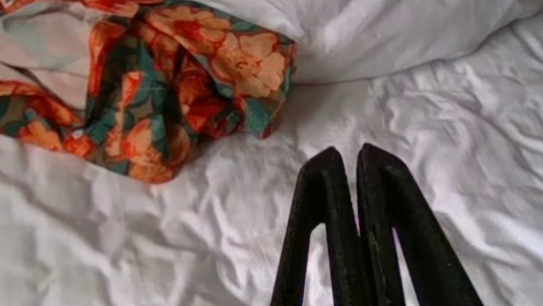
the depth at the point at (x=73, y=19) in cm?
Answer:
It's roughly 77.0 cm from the lens.
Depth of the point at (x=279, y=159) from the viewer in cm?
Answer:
About 75.9 cm from the camera.
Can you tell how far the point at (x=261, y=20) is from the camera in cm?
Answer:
Roughly 79.3 cm from the viewpoint.
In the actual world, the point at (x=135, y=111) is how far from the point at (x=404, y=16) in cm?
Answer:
Roughly 35.7 cm.
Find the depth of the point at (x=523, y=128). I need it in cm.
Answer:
Depth: 79.8 cm.
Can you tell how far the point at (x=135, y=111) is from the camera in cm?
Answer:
About 71.5 cm from the camera.
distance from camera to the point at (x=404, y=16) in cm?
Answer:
Roughly 81.9 cm.
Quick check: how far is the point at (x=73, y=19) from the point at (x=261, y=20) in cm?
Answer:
~22.1 cm
